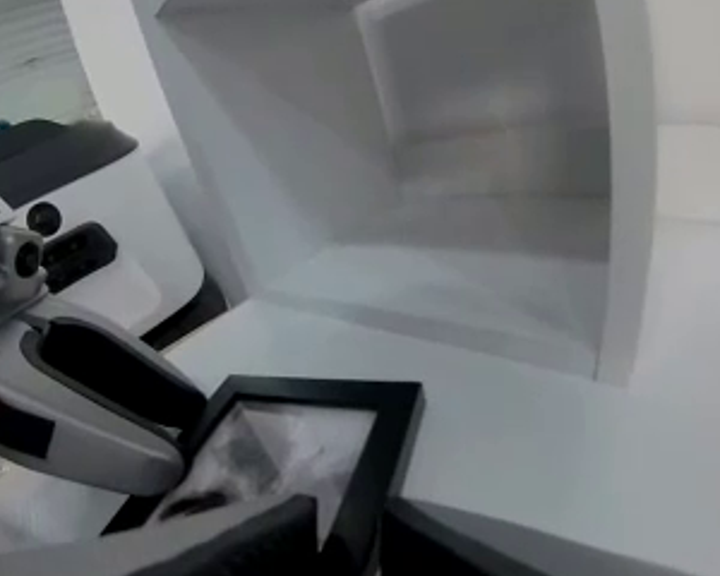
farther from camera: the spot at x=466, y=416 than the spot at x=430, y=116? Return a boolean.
false
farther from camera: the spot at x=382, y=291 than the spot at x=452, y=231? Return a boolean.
false
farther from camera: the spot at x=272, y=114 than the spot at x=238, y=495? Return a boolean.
true
